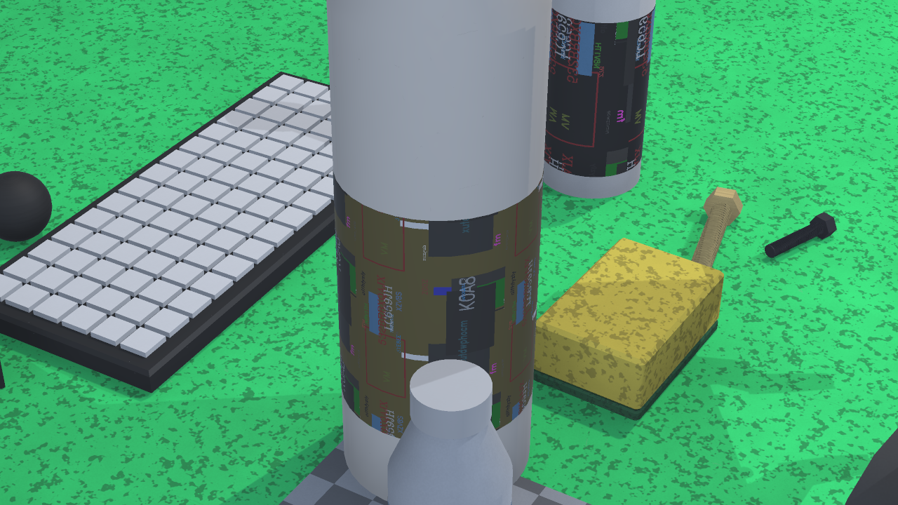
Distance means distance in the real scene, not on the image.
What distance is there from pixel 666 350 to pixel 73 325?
0.298 metres

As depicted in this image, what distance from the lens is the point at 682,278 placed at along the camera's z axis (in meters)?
0.782

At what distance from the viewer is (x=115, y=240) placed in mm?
843

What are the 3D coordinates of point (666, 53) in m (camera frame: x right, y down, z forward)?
(0.153, -0.140, 1.077)

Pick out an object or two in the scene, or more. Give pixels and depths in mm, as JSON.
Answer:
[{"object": "bolt", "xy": [716, 223], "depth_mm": 867}, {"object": "ball", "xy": [22, 206], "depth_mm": 847}]

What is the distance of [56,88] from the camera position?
102.5cm

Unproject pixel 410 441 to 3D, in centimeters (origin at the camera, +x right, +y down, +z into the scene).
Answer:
(-1.4, 6.9, 56.2)

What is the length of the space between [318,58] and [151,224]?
9.92 inches

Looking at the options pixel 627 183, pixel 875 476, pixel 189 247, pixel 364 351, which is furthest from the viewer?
pixel 627 183

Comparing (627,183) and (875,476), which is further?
(627,183)

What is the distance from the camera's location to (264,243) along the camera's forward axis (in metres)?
0.841

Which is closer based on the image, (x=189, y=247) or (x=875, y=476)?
(x=875, y=476)

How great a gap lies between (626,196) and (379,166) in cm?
34.6

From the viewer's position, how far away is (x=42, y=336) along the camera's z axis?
2.555ft

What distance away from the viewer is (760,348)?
2.605ft

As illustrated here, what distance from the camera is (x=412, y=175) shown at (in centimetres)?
59.5

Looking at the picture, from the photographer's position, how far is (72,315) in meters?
0.784

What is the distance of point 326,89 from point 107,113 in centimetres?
14.3
